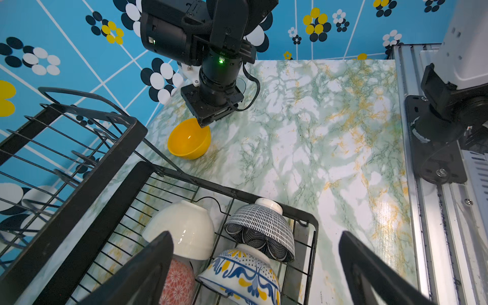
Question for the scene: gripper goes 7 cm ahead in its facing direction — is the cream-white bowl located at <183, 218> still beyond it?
Yep
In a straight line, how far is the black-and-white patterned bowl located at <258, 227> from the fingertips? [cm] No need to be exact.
14 cm
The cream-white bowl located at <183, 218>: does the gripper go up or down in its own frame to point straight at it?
Down
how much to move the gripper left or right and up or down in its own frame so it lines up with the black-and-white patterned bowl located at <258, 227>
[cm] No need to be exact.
Right 1 cm, then down 10 cm
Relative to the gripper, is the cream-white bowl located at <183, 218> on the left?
Yep
